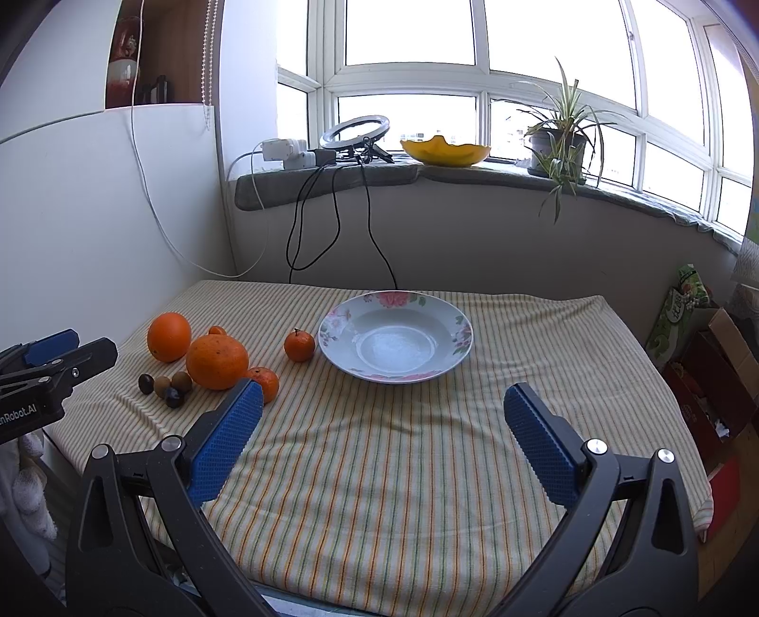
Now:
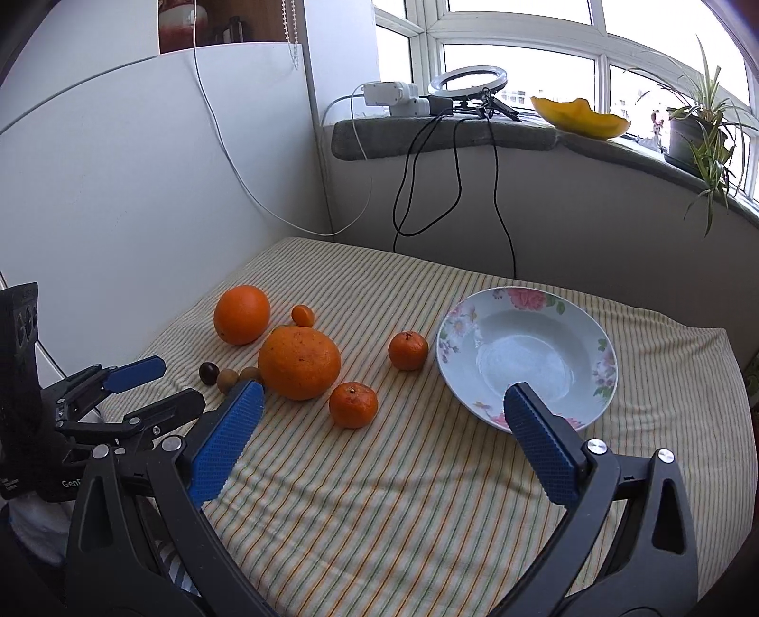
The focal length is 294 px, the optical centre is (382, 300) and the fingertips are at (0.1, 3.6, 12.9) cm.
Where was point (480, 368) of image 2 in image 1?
[357, 350]
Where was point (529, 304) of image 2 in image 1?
[395, 303]
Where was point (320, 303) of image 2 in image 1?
[231, 325]
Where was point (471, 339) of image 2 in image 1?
[347, 332]
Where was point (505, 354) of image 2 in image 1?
[378, 341]
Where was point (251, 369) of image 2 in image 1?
[181, 373]
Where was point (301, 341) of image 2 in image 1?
[217, 340]
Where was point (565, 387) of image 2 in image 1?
[430, 355]
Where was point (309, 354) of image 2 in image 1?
[224, 349]
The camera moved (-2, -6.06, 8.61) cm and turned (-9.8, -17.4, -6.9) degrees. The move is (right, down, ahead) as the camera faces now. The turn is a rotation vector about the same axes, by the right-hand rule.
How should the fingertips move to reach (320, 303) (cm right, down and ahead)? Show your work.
In image 1: (231, 325)
Lens distortion: large, but it mostly cancels out here
With the camera's turn undone = (231, 325) rotated by (9.8, 17.4, 6.9) degrees = (332, 263)
Shift in y = 263 - 303 = -40 px
Pixels from centre = 263 - 300 = -37 px
Depth = (focal length * move down - pixels from centre * move ahead) / shift = (294 * (-6.06) - (-37) * 8.61) / (-40) = (-1781.64 - (-318.57)) / (-40) = -1463.07 / (-40) = 36.6 cm
Right of the camera = (x - centre x) * depth / focal length = (320 - 382) * 36.6 / 294 = -7.7 cm
Down from the camera = (y - centre y) * depth / focal length = (303 - 300) * 36.6 / 294 = 0.4 cm
From the fingertips = (right, down, depth) - fingertips = (-7.7, 0.4, 36.6) - (0.1, 3.6, 12.9) = (-7.8, -3.2, 23.7) cm
Between the fingers? no
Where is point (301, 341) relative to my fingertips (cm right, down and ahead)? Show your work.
In image 1: (217, 340)
Lens distortion: large, but it mostly cancels out here
With the camera's turn undone = (217, 340) rotated by (9.8, 17.4, 6.9) degrees = (320, 275)
Shift in y = 275 - 341 = -66 px
Pixels from centre = 275 - 300 = -25 px
Depth = (focal length * move down - pixels from centre * move ahead) / shift = (294 * (-6.06) - (-25) * 8.61) / (-66) = (-1781.64 - (-215.25)) / (-66) = -1566.39 / (-66) = 23.7 cm
Right of the camera: about -6.7 cm
Down from the camera: about 3.3 cm
From the fingertips = (right, down, depth) - fingertips = (-6.7, 3.3, 23.7) - (0.1, 3.6, 12.9) = (-6.8, -0.3, 10.8) cm
Between the fingers? no
